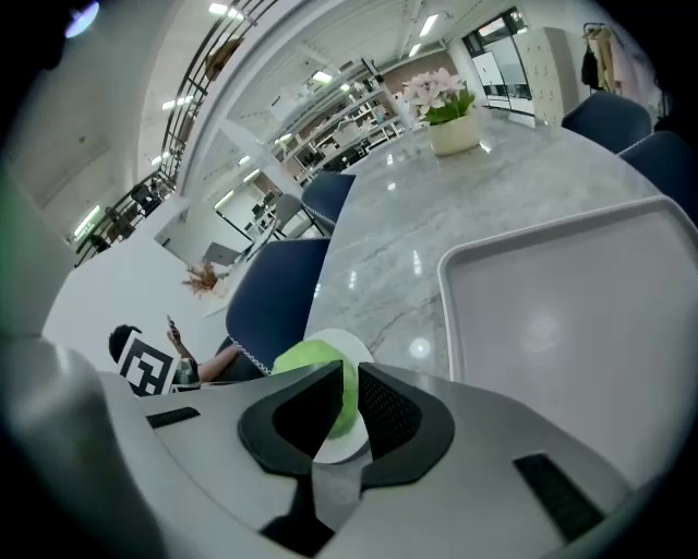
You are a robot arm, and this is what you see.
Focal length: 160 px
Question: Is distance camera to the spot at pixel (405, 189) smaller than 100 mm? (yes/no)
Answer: No

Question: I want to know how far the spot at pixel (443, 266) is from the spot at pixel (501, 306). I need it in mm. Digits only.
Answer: 61

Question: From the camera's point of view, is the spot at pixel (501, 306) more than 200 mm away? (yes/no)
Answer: No

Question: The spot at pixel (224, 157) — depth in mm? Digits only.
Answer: 2718

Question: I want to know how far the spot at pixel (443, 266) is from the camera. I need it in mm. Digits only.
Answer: 140

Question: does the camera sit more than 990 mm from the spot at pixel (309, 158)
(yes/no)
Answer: Yes

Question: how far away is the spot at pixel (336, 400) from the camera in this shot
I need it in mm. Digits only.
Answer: 98

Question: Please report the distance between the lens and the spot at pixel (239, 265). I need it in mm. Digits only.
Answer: 999

